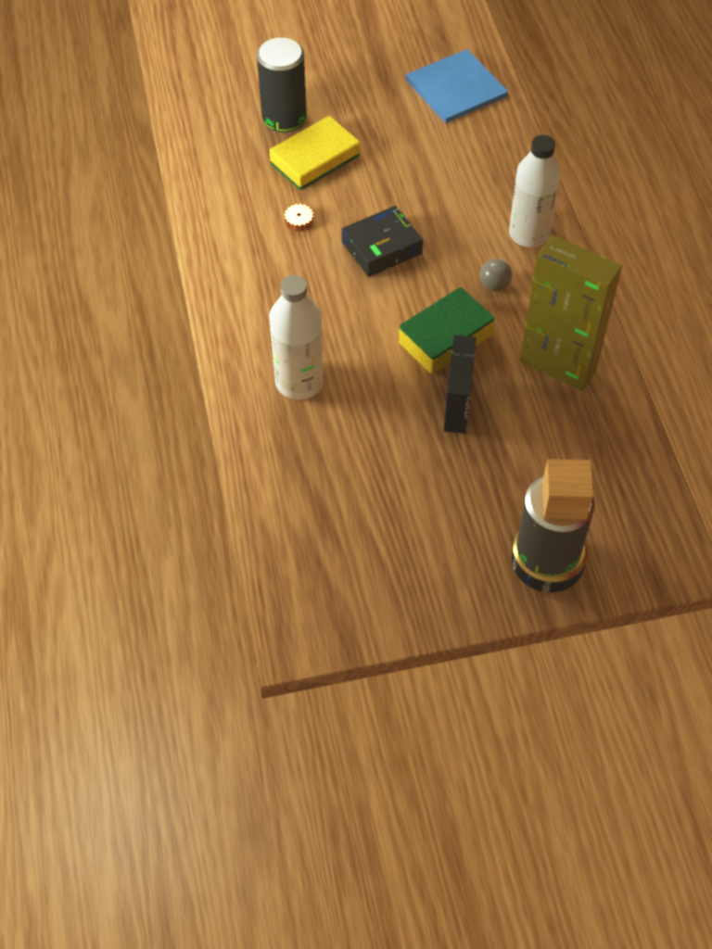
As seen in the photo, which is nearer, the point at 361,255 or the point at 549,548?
the point at 549,548

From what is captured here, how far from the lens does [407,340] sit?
169.9 cm

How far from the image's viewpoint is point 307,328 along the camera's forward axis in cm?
156.9

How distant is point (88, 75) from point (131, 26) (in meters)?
0.20

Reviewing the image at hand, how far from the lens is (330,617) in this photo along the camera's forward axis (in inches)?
59.54

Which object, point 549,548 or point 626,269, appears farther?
point 626,269

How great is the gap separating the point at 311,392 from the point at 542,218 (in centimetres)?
39.8

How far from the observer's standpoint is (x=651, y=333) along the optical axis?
285.0cm

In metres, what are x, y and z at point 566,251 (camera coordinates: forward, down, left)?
(1.542, -0.258, -0.244)

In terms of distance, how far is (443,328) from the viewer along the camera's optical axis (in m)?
1.69

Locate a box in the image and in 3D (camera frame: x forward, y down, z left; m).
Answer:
(382, 241), at (1.781, -0.312, -0.035)

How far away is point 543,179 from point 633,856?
1.18m

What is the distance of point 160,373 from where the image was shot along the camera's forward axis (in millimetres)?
2795

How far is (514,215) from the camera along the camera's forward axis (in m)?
1.78

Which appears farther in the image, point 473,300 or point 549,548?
point 473,300

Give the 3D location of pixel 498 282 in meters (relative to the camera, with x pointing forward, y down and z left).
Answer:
(1.741, -0.252, -0.186)

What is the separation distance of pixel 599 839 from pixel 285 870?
0.53 m

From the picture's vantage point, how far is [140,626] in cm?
247.8
